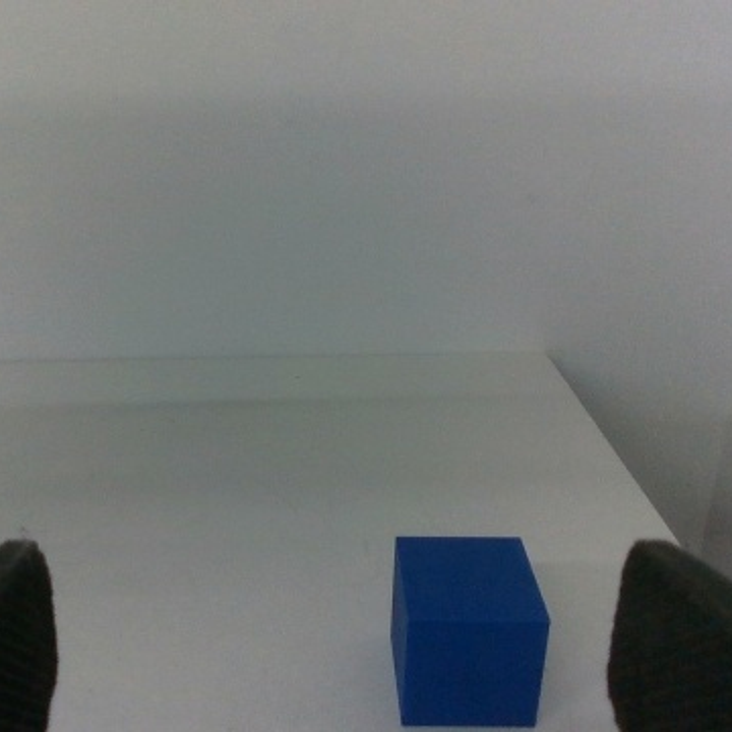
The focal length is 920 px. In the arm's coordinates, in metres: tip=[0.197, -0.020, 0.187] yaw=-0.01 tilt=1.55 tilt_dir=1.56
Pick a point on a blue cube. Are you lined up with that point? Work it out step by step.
Blue cube: pixel (470, 631)
Going straight down, the gripper lands: below the image
Gap right in the image ≈ 0.055 m
Gap up in the image ≈ 0.161 m
Image right, in the arm's axes = (cos(yaw), sin(yaw)) = (cos(-0.01), sin(-0.01)) = (1.000, -0.010)
Image up, in the arm's axes = (-sin(yaw), cos(yaw)) = (0.010, 1.000)
Move = gap right × image right + gap up × image up = 0.055 × (1.000, -0.010) + 0.161 × (0.010, 1.000) = (0.057, 0.160) m
New position = tip + move = (0.197, -0.020) + (0.057, 0.160) = (0.254, 0.140) m
Length of the move = √(0.057² + 0.160²) = 0.170 m
Lined up (within 0.02 m)? 0.170 ≥ 0.02, so no
